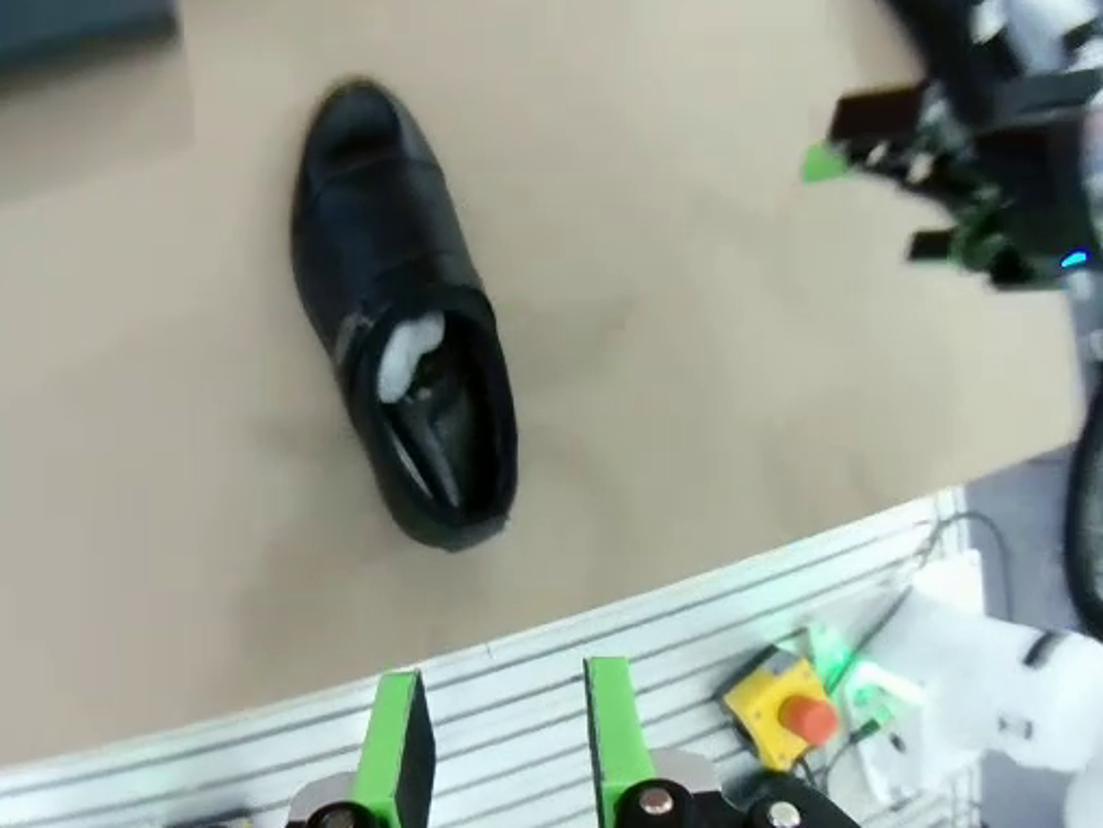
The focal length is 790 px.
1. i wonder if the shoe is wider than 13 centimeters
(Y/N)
N.
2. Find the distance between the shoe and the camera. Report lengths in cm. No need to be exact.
39
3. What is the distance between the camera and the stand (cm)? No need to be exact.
31
